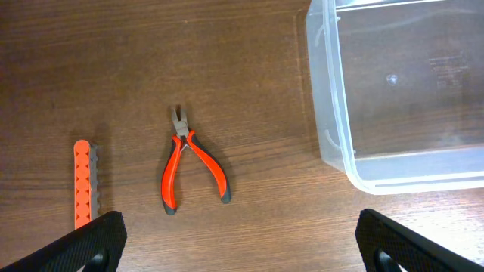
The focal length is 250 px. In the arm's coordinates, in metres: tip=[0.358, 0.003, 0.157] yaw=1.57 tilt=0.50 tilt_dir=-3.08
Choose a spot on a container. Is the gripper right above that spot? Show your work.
Container: pixel (395, 49)
Going straight down, the gripper lands at: (247, 174)
Error right in the image: about 0.159 m
Error up in the image: about 0.136 m
Image right, in the arm's axes = (cos(yaw), sin(yaw)) = (cos(1.57), sin(1.57)) = (0.001, 1.000)
Image up, in the arm's axes = (-sin(yaw), cos(yaw)) = (-1.000, 0.001)
Move = error right * image right + error up * image up = 0.159 * (0.001, 1.000) + 0.136 * (-1.000, 0.001) = (-0.136, 0.159) m
Target = tip + move = (0.358, 0.003) + (-0.136, 0.159) = (0.222, 0.162) m
Length of the move = sqrt((-0.136)^2 + 0.159^2) = 0.209 m
Lined up (within 0.02 m)? 0.209 >= 0.02, so no
